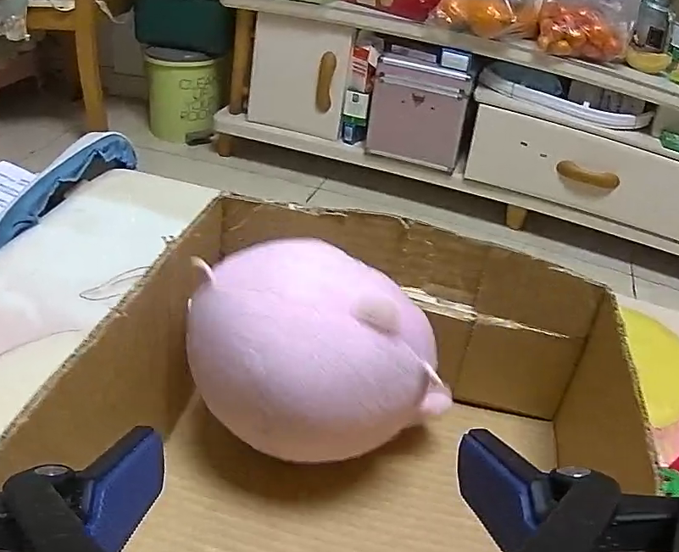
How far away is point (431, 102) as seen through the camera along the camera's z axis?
1101 mm

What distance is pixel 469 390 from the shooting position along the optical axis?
299 mm

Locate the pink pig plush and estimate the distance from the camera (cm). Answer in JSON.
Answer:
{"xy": [309, 357], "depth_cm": 21.3}

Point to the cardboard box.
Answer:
[589, 344]

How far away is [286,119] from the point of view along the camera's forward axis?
4.164ft

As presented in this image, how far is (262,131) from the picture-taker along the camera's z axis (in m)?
1.284

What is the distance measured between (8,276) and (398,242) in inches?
9.18

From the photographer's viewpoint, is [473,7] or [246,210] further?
[473,7]

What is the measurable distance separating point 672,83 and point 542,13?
0.890 feet

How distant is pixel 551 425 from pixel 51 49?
5.598ft

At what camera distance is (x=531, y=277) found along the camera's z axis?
270mm

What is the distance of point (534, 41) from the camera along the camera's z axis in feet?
3.382

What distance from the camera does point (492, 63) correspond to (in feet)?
3.567

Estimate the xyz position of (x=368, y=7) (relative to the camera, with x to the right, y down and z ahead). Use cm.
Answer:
(5.6, -50.5, 110.8)

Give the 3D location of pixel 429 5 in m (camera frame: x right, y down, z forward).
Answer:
(0.162, -0.482, 1.043)

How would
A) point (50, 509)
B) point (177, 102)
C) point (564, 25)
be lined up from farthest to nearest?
point (177, 102), point (564, 25), point (50, 509)

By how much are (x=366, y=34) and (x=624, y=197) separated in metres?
0.561

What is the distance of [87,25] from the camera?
48.47 inches

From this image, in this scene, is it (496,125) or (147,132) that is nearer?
(496,125)
